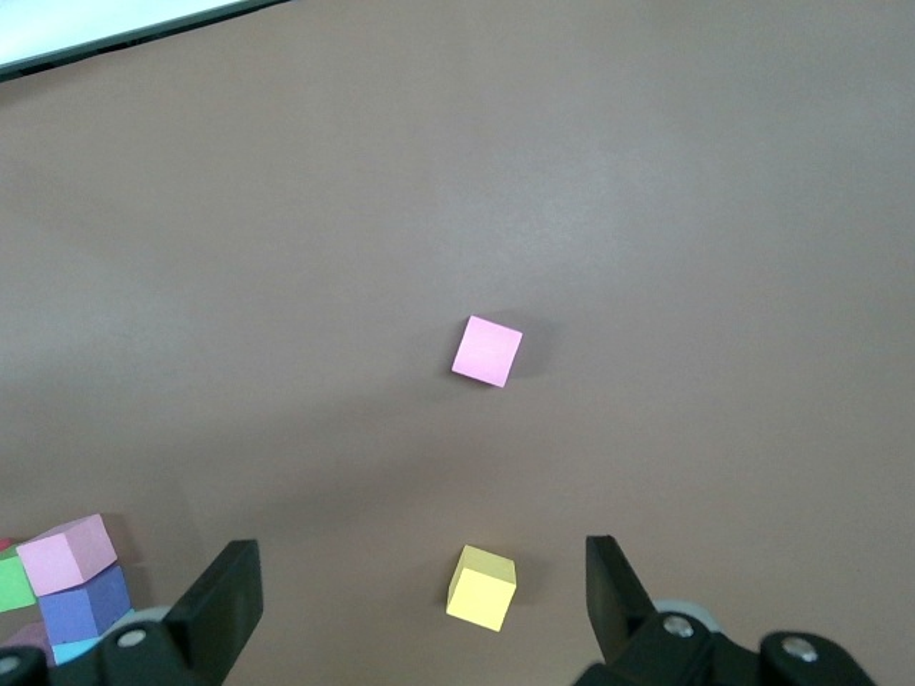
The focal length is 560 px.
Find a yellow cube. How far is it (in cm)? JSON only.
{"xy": [483, 589], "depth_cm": 61.5}
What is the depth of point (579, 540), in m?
0.668
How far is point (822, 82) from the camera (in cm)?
60.8
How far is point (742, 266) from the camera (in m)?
0.632
